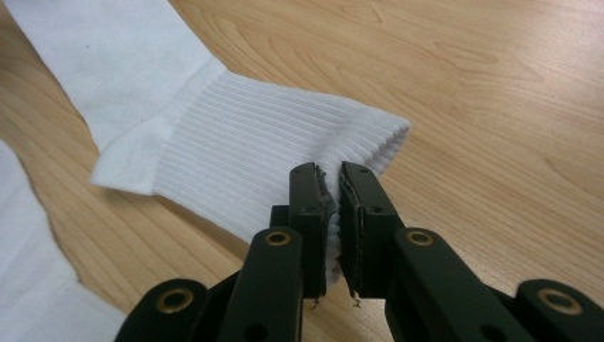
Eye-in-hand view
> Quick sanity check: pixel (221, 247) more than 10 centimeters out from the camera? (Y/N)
Y
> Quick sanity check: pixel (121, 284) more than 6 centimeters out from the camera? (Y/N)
Y
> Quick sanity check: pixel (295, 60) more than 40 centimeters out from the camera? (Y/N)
N
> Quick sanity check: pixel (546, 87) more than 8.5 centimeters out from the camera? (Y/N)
Y
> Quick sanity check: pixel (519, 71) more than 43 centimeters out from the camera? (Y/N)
N
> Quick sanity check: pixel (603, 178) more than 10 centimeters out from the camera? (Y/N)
Y
